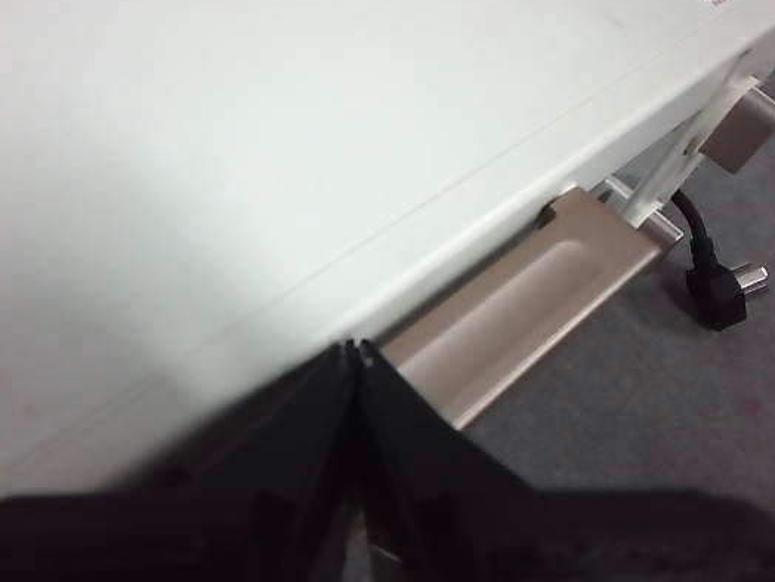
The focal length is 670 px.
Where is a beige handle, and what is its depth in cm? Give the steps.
Location: (521, 301)
Edge pixels: (491, 266), (558, 342)
Size in pixels = sqrt((558 - 491)^2 + (342 - 266)^2) = 101 px
Physical size: about 2.3 cm
Distance = focal length * physical size / size in pixels = 670 * 2.3 / 101 = 15.3 cm
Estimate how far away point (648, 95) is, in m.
0.185
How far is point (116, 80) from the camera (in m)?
0.172
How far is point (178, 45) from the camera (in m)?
0.182
